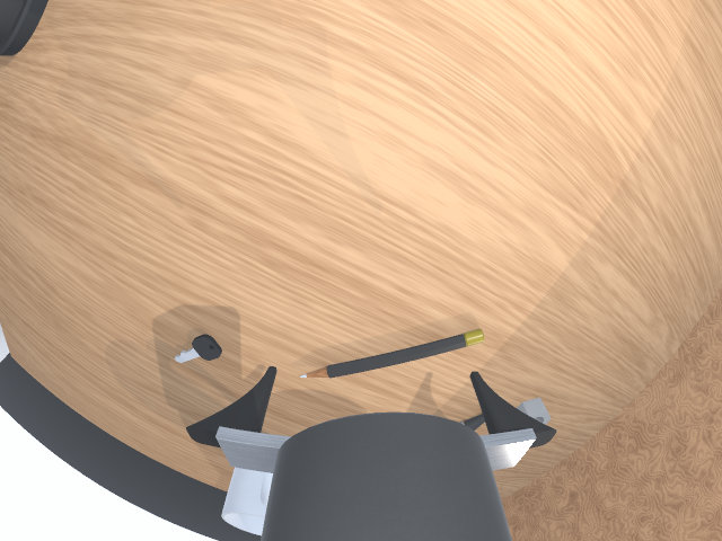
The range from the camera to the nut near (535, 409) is 22.0 cm.
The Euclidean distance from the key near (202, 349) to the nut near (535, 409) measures 27.4 cm.
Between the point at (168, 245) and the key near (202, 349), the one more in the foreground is the point at (168, 245).
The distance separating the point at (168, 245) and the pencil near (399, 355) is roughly 16.3 cm.
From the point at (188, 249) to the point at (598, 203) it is 25.8 cm.
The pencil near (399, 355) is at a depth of 19.4 cm.
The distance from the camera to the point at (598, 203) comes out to 15.4 cm.
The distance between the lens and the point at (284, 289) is 18.0 cm.
